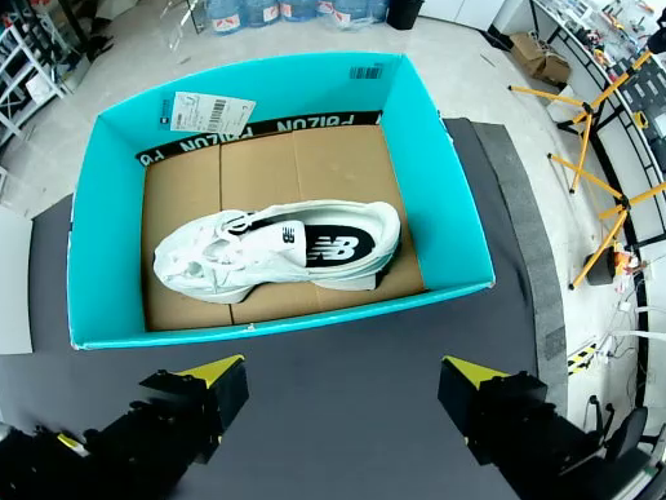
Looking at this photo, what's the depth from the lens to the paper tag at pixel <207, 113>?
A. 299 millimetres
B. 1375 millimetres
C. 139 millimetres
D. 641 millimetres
A
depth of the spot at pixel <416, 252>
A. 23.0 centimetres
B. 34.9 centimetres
B
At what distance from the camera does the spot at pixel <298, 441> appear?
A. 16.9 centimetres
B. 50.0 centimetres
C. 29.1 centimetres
C
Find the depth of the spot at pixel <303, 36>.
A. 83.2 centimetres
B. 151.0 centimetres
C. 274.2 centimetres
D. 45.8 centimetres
B
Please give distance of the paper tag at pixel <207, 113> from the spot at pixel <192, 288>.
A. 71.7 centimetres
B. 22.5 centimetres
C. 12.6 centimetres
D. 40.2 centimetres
B
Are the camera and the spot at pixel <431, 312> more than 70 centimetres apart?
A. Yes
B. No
B
